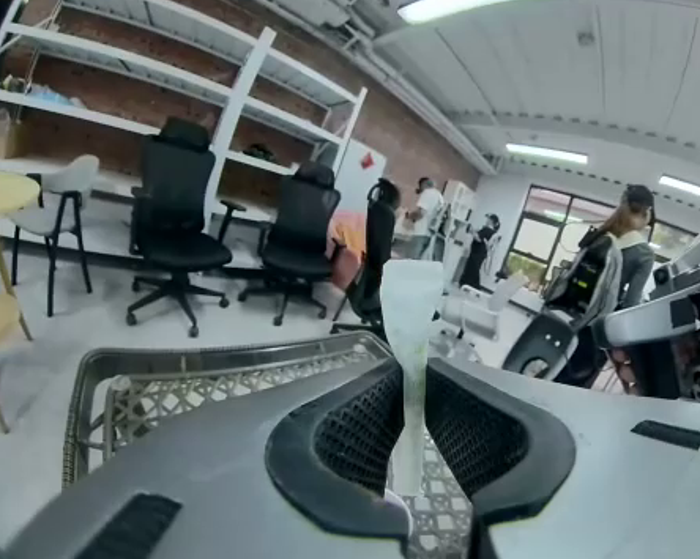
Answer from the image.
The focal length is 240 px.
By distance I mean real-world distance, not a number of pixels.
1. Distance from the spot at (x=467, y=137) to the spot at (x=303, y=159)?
10.4 feet
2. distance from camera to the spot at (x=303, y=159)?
7.8 feet
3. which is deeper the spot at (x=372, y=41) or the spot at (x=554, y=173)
the spot at (x=554, y=173)
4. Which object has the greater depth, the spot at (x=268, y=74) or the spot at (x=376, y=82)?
the spot at (x=376, y=82)
